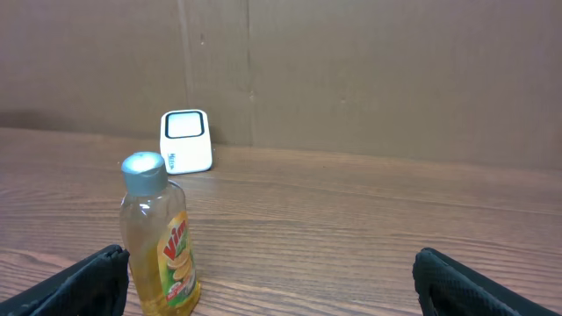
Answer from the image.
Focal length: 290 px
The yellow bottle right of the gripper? No
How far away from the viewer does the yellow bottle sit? About 22.6 cm
